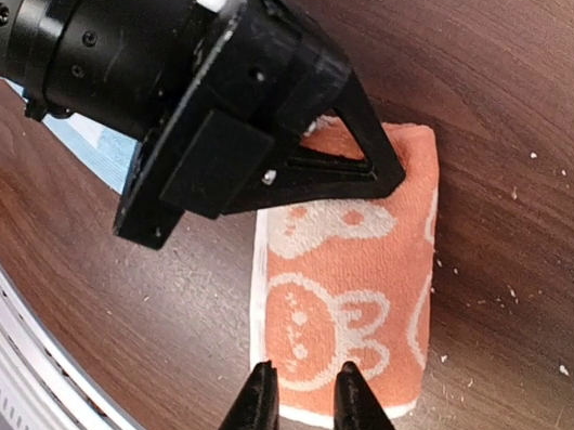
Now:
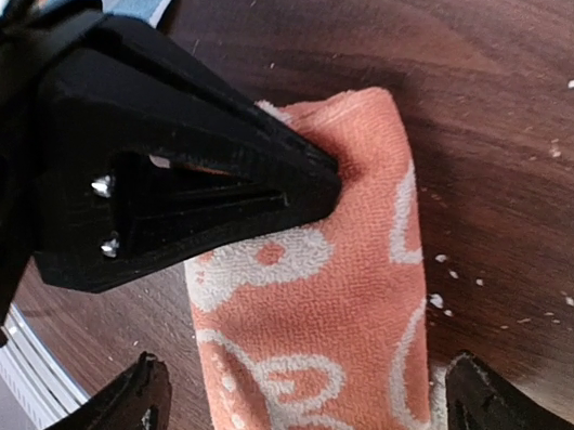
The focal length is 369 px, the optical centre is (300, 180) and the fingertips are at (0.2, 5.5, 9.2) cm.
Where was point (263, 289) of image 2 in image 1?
[349, 241]
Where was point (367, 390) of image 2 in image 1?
[400, 324]
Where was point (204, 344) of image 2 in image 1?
[278, 287]
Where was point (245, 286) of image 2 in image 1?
[335, 238]
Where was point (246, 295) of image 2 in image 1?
[334, 244]
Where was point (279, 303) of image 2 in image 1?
[359, 252]
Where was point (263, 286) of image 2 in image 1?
[349, 239]
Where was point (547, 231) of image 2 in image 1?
[503, 244]
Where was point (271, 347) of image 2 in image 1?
[349, 283]
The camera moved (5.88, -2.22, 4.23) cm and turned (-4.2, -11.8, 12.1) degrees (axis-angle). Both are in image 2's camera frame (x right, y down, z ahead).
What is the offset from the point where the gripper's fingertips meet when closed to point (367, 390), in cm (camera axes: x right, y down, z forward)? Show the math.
Same point in image 1: (400, 324)
Lens distortion: noticeable, but triangulation still works here
Without the rotation = (400, 324) rotated by (4.2, 11.8, -12.1) degrees = (512, 271)
Disparity in x = 512 - 367 = 145 px
Pixels from centre = 512 - 300 = 212 px
Depth = (focal length * move right - pixels from centre * move ahead) / disparity = (369 * 5.88 - 212 * 4.23) / 145 = (2169.72 - 896.76) / 145 = 1272.96 / 145 = 8.8 cm
Right of the camera ~ 1.8 cm
Down from the camera ~ 5.7 cm
From the fingertips = (right, down, depth) - fingertips = (1.8, 5.7, 8.8) - (0.2, 5.5, 9.2) = (1.6, 0.2, -0.4) cm
Between the fingers? yes
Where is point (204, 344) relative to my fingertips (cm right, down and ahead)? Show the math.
Same point in image 1: (278, 287)
Lens distortion: noticeable, but triangulation still works here
Without the rotation = (278, 287) rotated by (4.2, 11.8, -12.1) degrees = (374, 254)
Disparity in x = 374 - 204 = 170 px
Pixels from centre = 374 - 300 = 74 px
Depth = (focal length * move right - pixels from centre * move ahead) / disparity = (369 * 5.88 - 74 * 4.23) / 170 = (2169.72 - 313.02) / 170 = 1856.7 / 170 = 10.9 cm
Right of the camera ~ -3.1 cm
Down from the camera ~ 5.3 cm
From the fingertips = (right, down, depth) - fingertips = (-3.1, 5.3, 10.9) - (0.2, 5.5, 9.2) = (-3.3, -0.2, 1.7) cm
Between the fingers? no
